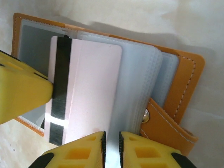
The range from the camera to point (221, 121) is 2.8 inches.
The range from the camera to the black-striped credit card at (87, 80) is 3.7 inches.
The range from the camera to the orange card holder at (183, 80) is 2.9 inches.
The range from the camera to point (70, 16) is 4.5 inches.
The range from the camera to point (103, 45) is 3.4 inches.
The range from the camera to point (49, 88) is 4.1 inches.
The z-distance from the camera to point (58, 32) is 4.3 inches.
